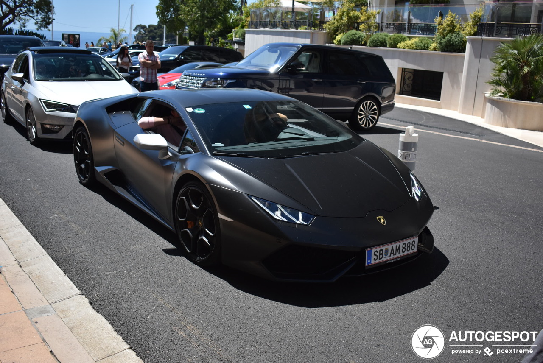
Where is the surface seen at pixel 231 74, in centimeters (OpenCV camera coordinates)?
(-79, -215, 1053)

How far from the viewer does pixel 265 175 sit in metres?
4.05

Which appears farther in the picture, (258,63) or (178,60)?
(178,60)

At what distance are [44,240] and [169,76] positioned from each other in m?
10.8

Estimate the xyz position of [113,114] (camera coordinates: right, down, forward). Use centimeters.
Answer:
(-179, -76, 594)

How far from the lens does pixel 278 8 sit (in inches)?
1216

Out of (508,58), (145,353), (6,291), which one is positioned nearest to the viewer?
(145,353)

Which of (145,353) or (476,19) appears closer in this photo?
(145,353)

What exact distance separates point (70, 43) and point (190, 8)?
16.8 metres

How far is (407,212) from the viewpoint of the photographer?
4.14m

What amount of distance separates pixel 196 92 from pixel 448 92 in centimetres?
1589

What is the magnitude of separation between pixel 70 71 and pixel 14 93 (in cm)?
113

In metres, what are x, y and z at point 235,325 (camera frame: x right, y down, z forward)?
(-0.24, 0.94, 3.45)

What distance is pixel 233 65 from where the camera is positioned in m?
12.2

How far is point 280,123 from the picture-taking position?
5.07m

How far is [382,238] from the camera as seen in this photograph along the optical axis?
12.5 ft

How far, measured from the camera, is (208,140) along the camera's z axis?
4500mm

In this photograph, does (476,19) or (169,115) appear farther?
(476,19)

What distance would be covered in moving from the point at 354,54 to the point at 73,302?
959 centimetres

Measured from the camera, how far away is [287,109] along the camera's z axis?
5340 millimetres

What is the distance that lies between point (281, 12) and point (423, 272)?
1108 inches

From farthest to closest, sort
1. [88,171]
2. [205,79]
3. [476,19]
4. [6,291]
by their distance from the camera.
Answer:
[476,19]
[205,79]
[88,171]
[6,291]

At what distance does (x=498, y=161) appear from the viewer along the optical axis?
30.4 ft
